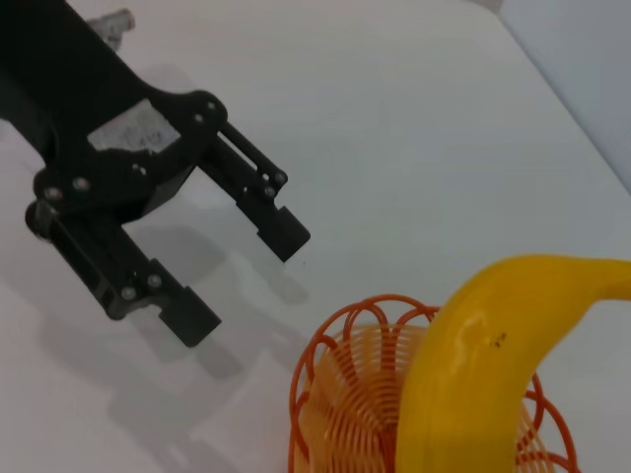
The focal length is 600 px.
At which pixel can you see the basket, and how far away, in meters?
(340, 393), 0.270 meters

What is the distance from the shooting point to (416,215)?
0.385 metres

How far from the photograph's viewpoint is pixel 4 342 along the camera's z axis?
271mm

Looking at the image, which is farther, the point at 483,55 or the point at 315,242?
the point at 483,55

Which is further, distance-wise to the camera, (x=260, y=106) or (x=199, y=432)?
(x=260, y=106)

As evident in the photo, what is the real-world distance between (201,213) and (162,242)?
3.1 cm

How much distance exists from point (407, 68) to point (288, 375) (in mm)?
303

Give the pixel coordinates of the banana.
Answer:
(484, 383)

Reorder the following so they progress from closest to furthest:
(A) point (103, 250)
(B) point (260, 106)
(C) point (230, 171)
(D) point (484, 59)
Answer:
(A) point (103, 250) → (C) point (230, 171) → (B) point (260, 106) → (D) point (484, 59)

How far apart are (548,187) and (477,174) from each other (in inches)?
2.13

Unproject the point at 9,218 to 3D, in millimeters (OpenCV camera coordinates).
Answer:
(-163, -10, 314)

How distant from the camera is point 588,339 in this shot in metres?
0.351

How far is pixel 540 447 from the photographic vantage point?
0.852ft

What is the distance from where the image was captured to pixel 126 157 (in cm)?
18.6

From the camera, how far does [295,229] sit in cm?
24.1

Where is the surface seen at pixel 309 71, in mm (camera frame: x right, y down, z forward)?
(-10, -128, 461)

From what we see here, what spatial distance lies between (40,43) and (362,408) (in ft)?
0.638

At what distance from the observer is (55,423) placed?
25.4 cm

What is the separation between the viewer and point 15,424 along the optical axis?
0.821ft
